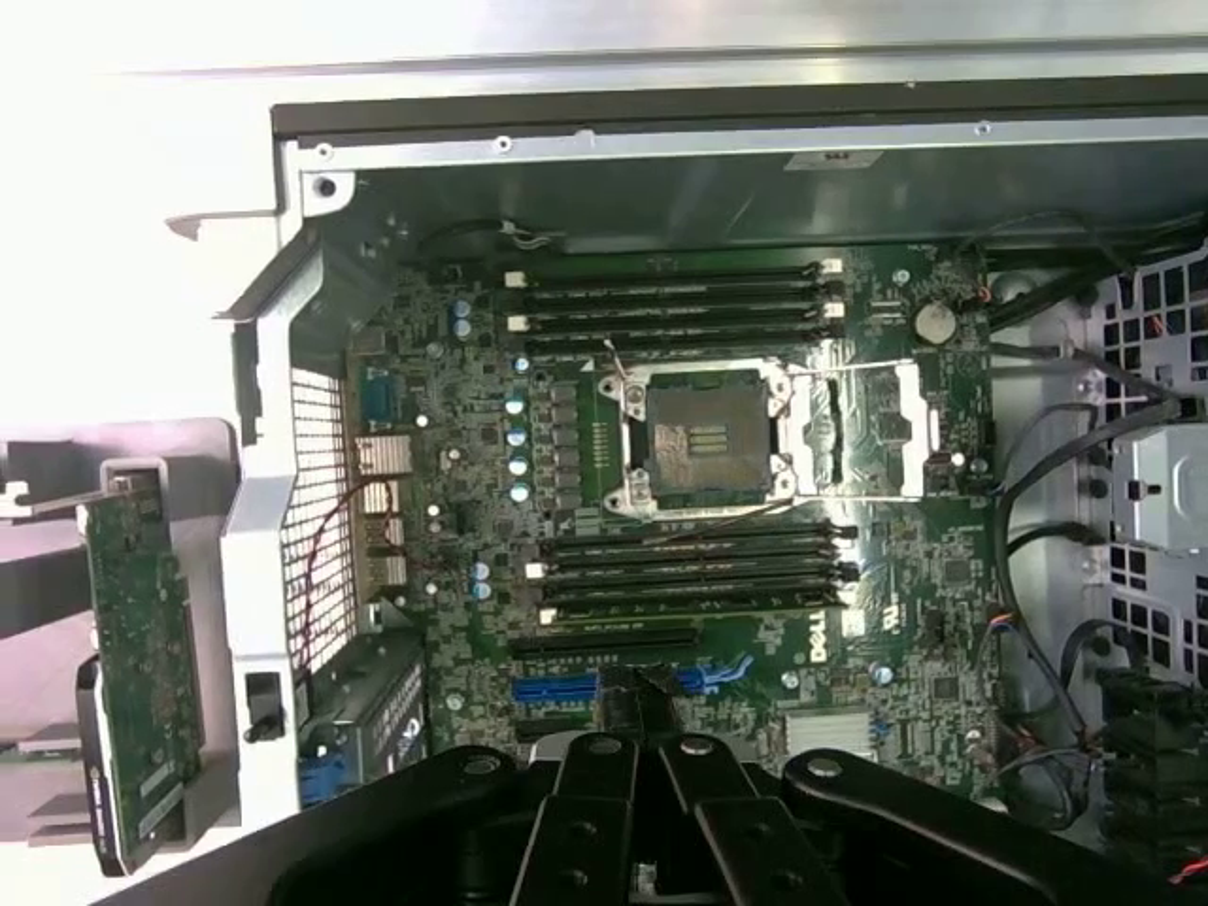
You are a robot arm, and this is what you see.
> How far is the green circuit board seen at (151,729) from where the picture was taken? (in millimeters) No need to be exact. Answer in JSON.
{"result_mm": 318}
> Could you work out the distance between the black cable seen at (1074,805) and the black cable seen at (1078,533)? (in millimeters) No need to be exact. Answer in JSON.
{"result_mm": 133}
